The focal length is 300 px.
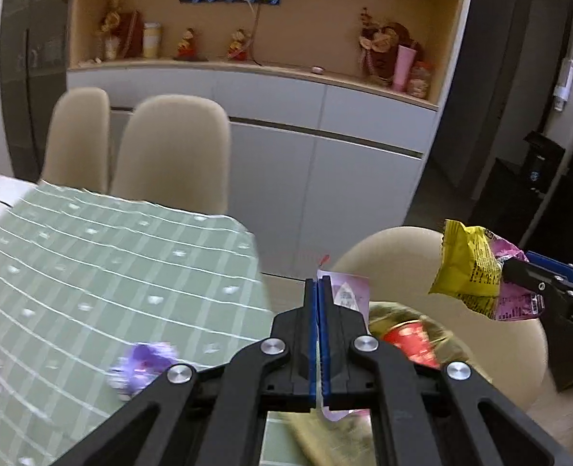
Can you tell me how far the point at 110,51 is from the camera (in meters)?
1.03

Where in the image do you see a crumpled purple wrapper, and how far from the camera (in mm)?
[143,362], 261 mm

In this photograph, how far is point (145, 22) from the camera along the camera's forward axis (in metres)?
1.05

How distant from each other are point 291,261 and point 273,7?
3.867ft

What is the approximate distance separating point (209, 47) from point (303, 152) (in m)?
0.68

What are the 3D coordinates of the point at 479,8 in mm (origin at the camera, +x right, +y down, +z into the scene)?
(1876, -2241, 1800)

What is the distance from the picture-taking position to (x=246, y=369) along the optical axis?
7.1 cm

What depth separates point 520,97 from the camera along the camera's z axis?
186.5cm

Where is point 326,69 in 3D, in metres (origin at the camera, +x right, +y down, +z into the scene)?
(0.161, -0.709, 1.133)

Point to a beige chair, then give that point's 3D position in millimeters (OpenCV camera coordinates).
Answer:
(484, 343), at (257, 151, 307)

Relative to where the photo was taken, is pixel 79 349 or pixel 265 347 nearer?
pixel 265 347

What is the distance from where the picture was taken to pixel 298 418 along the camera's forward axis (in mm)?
251

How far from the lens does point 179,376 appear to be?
0.07 m

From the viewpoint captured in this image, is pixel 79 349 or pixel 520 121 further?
pixel 520 121

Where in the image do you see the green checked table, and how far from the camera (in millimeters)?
(100,257), 414 millimeters

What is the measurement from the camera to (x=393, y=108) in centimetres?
94.8

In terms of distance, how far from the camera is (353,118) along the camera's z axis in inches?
38.92

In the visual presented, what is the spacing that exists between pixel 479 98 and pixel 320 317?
3.23m

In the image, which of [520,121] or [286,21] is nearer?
[286,21]

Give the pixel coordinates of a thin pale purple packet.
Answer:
(351, 295)

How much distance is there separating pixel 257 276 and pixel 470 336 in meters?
0.32

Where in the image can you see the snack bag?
(469, 271)
